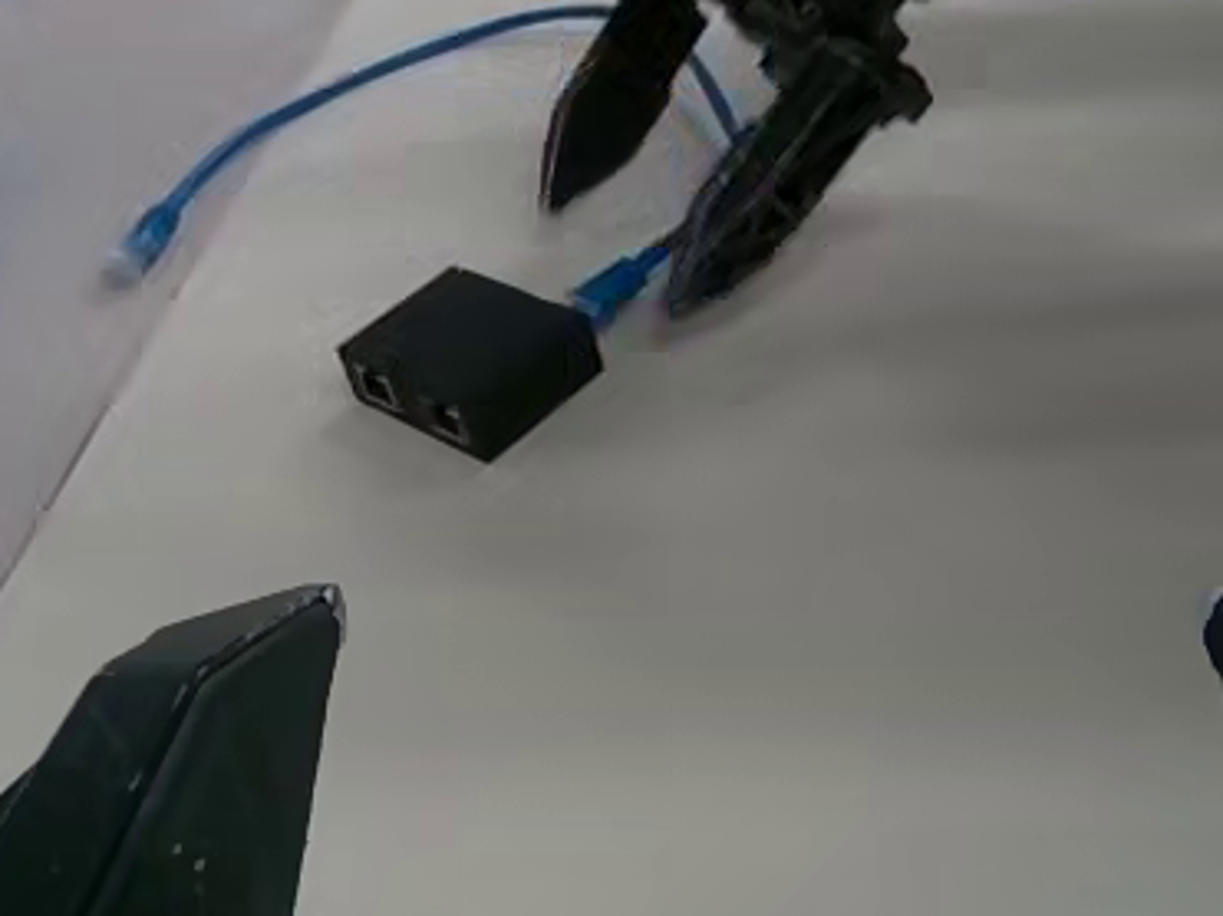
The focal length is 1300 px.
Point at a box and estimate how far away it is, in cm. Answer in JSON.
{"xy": [469, 357], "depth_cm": 32.8}
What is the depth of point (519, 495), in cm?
31.8
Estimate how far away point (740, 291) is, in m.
0.36
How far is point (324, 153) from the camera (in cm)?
46.9
